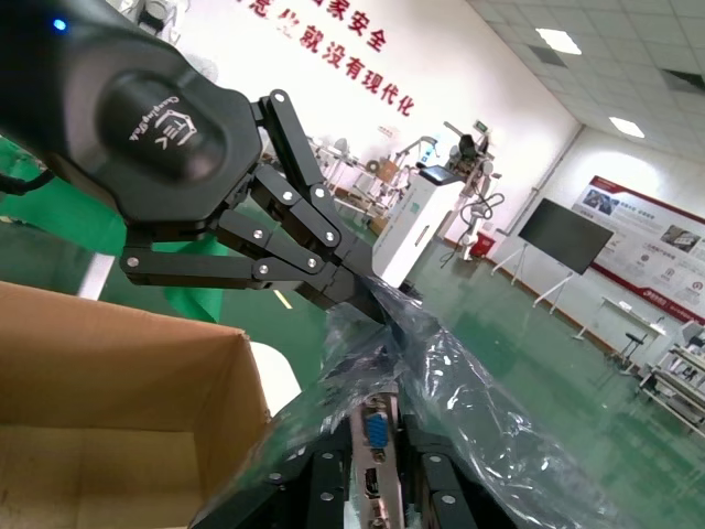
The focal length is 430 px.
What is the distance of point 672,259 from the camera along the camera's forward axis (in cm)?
618.1

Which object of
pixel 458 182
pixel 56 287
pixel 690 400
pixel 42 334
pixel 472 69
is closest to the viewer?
pixel 42 334

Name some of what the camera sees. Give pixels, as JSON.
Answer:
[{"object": "card", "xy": [375, 442]}]

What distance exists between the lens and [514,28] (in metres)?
6.34

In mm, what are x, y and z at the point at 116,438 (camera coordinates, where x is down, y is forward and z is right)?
(193, 484, -270)

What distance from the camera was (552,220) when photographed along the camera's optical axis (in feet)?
21.54

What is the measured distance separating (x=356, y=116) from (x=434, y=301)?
3400 millimetres

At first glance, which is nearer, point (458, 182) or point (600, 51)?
point (458, 182)

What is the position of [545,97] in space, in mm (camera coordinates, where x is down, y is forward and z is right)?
(-2967, 7477, 3334)

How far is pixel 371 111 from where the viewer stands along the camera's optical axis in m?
6.46

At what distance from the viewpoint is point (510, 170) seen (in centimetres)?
772.3

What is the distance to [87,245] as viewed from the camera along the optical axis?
114.0cm

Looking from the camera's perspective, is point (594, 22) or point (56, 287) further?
point (594, 22)

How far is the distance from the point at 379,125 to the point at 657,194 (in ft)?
14.55

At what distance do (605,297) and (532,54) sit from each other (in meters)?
3.92

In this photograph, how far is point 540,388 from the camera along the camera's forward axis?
370.8 cm

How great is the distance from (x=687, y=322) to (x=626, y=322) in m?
0.72

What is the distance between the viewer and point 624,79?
595.8 cm
